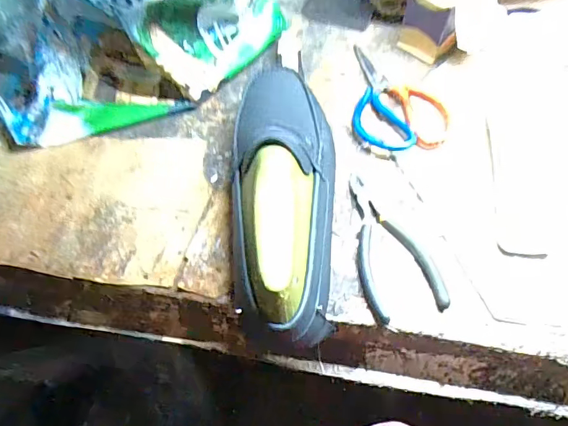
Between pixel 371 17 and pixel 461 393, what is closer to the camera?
pixel 461 393

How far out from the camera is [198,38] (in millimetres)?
514

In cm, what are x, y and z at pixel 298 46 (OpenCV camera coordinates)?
(1.8, -20.6, 55.6)

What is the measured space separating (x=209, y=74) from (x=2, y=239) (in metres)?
0.281

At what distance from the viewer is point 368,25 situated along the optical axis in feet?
1.970

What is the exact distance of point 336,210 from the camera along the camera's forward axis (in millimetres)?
446

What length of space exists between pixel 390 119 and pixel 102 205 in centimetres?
32.4

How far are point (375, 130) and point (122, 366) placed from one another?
1.914 ft

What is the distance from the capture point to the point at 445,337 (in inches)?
14.70

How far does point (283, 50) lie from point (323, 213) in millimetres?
260

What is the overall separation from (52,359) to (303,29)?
660mm

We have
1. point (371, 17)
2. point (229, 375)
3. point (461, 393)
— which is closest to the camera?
point (461, 393)

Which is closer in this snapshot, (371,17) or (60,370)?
(371,17)

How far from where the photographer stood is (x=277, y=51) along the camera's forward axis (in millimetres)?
551

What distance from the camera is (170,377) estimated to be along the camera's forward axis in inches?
29.72

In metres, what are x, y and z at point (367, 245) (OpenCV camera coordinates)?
(0.077, 0.030, 0.413)

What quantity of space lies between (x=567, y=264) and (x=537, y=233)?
0.036m

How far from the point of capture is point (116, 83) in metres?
0.528

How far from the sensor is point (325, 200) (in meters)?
0.396

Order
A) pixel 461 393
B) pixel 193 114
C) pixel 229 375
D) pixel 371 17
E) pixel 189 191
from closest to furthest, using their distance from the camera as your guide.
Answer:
pixel 461 393
pixel 189 191
pixel 193 114
pixel 371 17
pixel 229 375

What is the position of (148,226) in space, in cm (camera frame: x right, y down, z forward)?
(-13.4, 1.4, 44.5)

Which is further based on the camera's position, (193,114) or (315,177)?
(193,114)

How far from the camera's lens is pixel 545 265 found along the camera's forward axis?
0.403 metres
